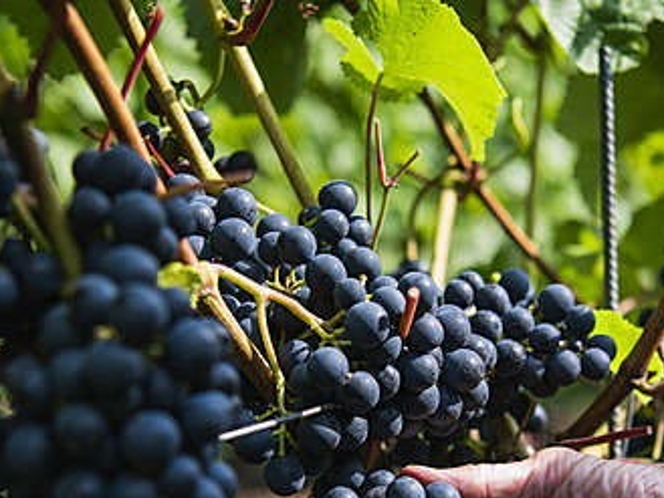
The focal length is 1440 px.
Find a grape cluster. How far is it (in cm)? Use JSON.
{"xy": [49, 382], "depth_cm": 42.0}
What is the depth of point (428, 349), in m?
0.558
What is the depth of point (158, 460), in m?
0.421
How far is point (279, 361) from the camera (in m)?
0.562
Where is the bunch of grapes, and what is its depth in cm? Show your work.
Pixel: (384, 339)
Edges: (190, 242), (602, 376)
Apparent span = √((602 - 190)² + (376 - 242)²) = 433 px
True span ≈ 17.0 cm
Depth = focal length × true span / apparent span = 1440 × 17.0 / 433 = 56.5 cm
